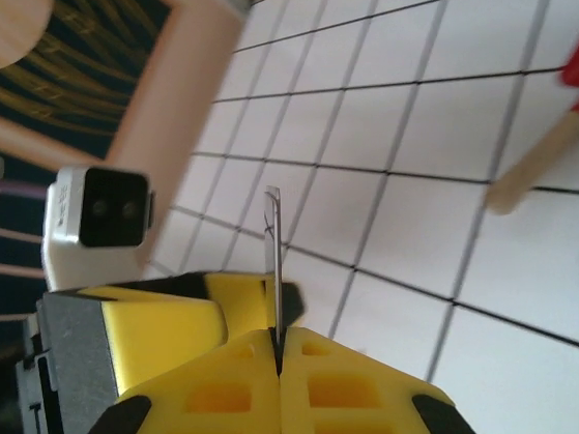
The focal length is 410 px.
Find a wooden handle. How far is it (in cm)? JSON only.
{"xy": [507, 192], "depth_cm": 27.5}
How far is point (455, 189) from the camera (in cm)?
34.8
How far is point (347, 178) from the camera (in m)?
0.441
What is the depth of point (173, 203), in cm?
70.9
